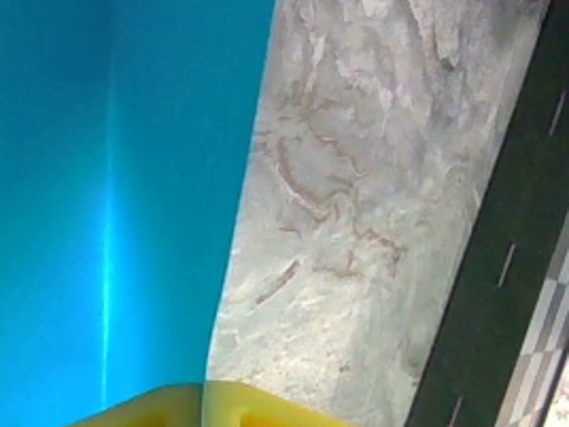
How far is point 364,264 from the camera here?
32.0 cm

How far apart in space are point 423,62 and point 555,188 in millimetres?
154

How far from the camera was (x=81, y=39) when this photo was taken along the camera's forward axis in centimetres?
13.9

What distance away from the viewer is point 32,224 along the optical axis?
145mm

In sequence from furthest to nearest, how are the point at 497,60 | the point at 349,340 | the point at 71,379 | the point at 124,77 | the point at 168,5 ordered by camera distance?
the point at 497,60, the point at 349,340, the point at 71,379, the point at 124,77, the point at 168,5

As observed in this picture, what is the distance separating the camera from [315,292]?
286 mm

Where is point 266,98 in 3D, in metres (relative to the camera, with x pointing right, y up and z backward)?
(-0.005, 0.030, -0.214)

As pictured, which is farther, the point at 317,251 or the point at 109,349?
the point at 317,251

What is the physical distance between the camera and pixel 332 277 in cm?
29.5

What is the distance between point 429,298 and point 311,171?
7.08 inches

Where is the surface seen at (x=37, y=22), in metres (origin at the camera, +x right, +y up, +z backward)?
(-0.040, 0.031, -0.130)

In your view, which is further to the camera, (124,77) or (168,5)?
(124,77)

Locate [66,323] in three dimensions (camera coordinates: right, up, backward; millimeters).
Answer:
(-43, -22, -163)

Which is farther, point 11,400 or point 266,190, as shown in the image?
point 266,190

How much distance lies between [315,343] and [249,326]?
0.183 feet

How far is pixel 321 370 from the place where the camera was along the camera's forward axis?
316 millimetres

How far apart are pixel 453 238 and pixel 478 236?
2.8cm

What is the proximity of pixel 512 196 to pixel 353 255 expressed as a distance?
160 millimetres

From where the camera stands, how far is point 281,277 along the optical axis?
0.258 m

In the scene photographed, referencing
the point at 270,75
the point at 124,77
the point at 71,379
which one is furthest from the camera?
the point at 270,75

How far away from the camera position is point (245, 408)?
8.6cm

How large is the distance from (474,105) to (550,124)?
0.240 ft

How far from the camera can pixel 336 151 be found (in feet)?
0.864
